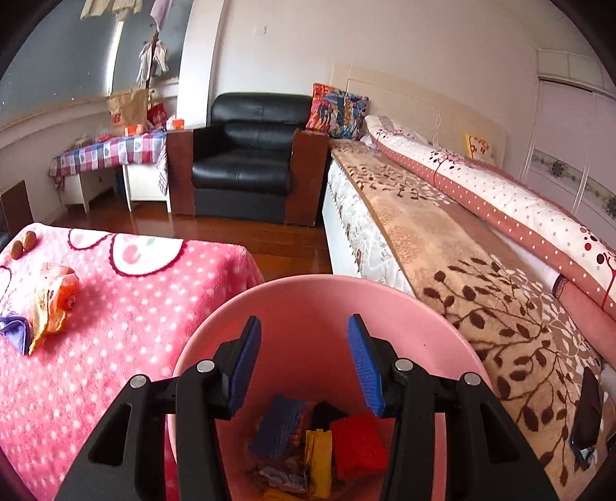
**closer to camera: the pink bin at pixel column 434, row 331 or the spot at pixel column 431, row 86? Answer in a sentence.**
Comparing the pink bin at pixel column 434, row 331 and the spot at pixel column 431, row 86, the smaller distance from the camera belongs to the pink bin at pixel column 434, row 331.

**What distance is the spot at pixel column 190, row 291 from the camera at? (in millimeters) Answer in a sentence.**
The spot at pixel column 190, row 291 lies at roughly 204 mm from the camera.

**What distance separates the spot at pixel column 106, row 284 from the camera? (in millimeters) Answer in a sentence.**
The spot at pixel column 106, row 284 sits 191 mm from the camera.

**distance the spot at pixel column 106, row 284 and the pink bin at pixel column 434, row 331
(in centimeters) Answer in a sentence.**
The distance from the spot at pixel column 106, row 284 to the pink bin at pixel column 434, row 331 is 33.2 cm.

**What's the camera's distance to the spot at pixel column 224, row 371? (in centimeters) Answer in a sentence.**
In camera coordinates, the spot at pixel column 224, row 371 has a depth of 7.4 cm.

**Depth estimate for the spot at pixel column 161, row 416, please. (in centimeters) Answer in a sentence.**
The spot at pixel column 161, row 416 has a depth from the camera of 5.8 cm.

